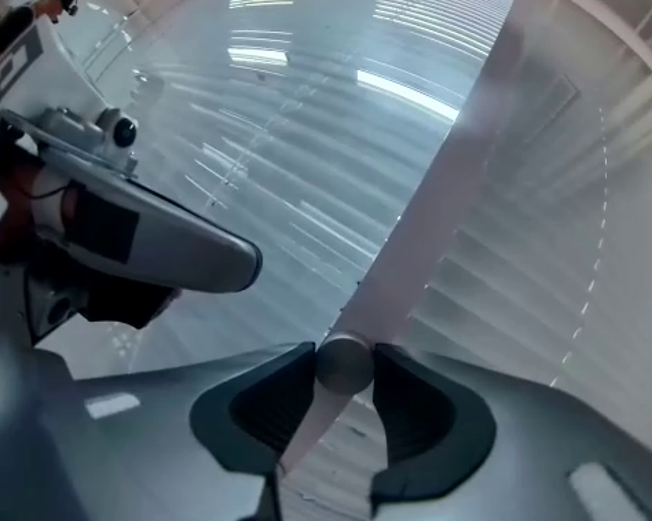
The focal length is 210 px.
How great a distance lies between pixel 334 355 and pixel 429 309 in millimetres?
74

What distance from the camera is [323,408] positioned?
111 mm

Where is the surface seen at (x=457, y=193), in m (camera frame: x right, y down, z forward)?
(0.076, -0.038, 0.103)

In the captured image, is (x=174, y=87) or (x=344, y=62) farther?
(x=174, y=87)

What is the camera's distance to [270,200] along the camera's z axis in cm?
17.4

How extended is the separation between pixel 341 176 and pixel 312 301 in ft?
0.342

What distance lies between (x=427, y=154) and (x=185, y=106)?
31.7 centimetres

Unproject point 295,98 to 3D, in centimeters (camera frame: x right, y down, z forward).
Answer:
(-3.6, -17.2, 18.4)

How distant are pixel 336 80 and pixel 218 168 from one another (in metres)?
0.159

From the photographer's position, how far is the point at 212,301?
17.4cm

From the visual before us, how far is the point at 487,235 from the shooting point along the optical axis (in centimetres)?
12.9

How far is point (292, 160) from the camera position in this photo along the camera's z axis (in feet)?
0.574

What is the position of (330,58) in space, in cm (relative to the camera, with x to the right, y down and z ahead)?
(0.1, -24.2, 18.4)

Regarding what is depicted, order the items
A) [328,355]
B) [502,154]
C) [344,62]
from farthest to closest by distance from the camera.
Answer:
[344,62] > [502,154] > [328,355]

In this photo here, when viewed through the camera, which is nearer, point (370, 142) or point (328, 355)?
point (328, 355)

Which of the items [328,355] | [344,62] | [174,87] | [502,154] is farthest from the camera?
[174,87]

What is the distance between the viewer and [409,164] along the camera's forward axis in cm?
15.4

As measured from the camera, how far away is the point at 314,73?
0.185 m

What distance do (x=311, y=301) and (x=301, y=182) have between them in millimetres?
100

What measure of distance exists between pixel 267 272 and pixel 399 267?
0.345 feet

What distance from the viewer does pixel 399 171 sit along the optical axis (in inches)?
6.10

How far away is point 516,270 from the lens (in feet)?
0.403

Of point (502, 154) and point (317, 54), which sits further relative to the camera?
point (317, 54)
